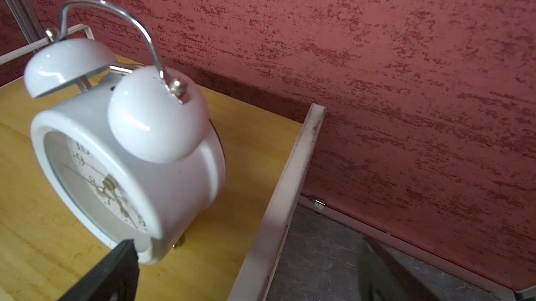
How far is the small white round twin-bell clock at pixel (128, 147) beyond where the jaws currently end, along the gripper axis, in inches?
0.4 in
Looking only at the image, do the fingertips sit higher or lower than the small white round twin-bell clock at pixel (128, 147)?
lower
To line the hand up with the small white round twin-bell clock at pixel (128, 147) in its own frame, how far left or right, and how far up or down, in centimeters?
left 4.1 cm; up 4.0 cm
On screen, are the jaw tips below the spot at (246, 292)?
no
